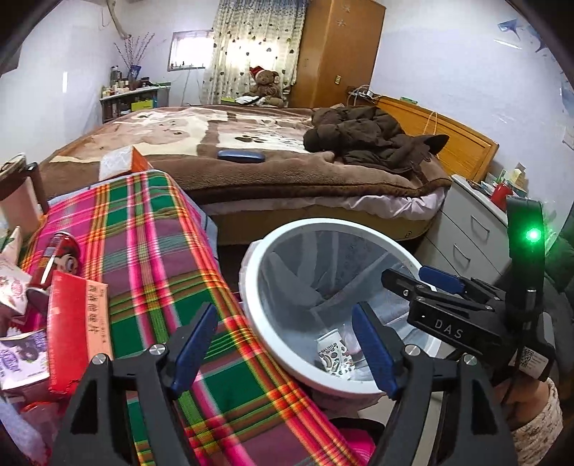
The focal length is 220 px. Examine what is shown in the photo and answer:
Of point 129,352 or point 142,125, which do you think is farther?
point 142,125

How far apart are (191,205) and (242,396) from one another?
0.388m

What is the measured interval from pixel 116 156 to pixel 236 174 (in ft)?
0.965

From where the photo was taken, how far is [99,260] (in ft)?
0.619

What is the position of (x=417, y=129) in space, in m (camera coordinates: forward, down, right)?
(1.078, -0.762, 0.850)

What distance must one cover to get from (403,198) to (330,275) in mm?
515

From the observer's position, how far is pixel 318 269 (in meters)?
0.352

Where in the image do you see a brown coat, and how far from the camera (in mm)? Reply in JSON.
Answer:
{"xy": [373, 139], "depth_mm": 726}

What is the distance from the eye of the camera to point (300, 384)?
0.155m

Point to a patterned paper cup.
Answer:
(332, 350)

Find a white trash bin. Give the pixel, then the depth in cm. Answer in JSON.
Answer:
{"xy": [250, 286], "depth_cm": 20.5}

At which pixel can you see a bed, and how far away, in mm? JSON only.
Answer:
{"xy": [250, 153], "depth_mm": 640}

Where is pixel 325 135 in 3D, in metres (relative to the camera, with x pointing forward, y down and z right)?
(0.733, -0.417, 0.155)

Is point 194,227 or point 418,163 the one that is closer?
point 194,227

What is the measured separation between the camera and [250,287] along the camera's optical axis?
8.06 inches

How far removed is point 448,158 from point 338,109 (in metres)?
0.675

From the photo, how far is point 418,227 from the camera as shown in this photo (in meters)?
0.752

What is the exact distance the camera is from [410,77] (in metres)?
1.057

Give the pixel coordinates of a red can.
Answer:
[56, 251]

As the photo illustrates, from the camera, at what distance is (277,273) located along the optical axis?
0.965 ft

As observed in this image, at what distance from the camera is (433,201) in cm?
68.1

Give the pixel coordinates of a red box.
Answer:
(76, 329)

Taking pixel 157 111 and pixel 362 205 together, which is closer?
pixel 362 205
